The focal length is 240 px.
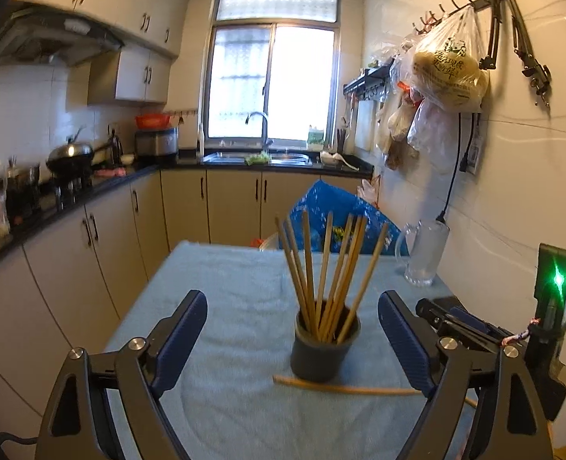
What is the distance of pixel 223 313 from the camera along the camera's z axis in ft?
1.344

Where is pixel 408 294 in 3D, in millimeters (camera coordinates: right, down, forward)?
(281, 148, 482)

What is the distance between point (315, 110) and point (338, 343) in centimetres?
200.5

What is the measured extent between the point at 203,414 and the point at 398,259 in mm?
525

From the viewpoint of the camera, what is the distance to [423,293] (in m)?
0.485

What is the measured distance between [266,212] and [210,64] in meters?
1.473

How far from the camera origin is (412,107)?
30.83 inches

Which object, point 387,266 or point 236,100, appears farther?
point 236,100

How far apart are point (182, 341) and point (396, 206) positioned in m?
1.182

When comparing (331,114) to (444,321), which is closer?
(444,321)

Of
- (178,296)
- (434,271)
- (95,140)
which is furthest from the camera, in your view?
(95,140)

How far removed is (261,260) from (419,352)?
52.7 cm

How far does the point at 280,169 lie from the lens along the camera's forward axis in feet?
4.832

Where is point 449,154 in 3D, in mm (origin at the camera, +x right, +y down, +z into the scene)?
(527, -240, 615)

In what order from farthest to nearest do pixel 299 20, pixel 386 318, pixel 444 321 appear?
pixel 299 20
pixel 444 321
pixel 386 318

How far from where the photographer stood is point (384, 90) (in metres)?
1.130

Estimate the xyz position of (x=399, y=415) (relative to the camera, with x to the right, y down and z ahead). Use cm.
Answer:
(15.4, 25.3, 22.9)

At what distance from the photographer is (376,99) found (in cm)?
131.4

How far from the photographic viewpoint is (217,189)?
1530 mm

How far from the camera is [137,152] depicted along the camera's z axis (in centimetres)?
142.1

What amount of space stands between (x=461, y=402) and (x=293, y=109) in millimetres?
2148

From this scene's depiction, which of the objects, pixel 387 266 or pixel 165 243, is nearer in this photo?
pixel 387 266

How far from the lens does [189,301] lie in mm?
103
